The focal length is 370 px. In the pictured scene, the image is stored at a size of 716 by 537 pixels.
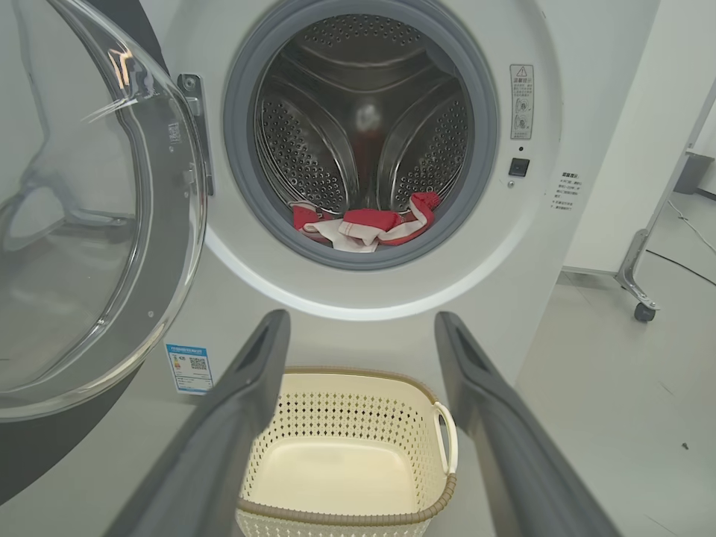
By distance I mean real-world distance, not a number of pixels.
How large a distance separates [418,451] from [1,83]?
0.60 m

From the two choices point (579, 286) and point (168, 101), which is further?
point (579, 286)

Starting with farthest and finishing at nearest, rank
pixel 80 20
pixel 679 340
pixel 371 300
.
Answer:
pixel 679 340
pixel 371 300
pixel 80 20

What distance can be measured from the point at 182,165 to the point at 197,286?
0.794 ft

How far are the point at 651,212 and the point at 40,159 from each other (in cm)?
136.0

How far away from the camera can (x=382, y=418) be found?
566mm

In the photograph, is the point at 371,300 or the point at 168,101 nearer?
the point at 168,101

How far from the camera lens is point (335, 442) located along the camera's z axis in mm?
577

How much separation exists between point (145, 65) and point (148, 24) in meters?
0.08

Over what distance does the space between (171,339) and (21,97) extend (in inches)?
16.10

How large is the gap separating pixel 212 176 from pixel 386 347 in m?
0.34

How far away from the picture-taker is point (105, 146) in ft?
0.99

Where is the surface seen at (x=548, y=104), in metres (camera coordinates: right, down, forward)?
(0.210, -0.180, 0.401)

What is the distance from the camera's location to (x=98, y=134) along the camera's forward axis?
0.29 m

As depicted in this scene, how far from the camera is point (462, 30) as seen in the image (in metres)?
0.39

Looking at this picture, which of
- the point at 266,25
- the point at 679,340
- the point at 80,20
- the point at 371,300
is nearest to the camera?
the point at 80,20

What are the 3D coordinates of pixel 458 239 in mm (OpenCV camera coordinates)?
(134, -37, 485)

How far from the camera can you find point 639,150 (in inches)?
38.56

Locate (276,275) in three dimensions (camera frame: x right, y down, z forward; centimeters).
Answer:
(-11.4, 1.2, 51.6)

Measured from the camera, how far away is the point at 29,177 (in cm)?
25.0

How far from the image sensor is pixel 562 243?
1.507ft

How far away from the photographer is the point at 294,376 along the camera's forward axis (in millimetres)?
542

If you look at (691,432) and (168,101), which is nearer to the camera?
(168,101)
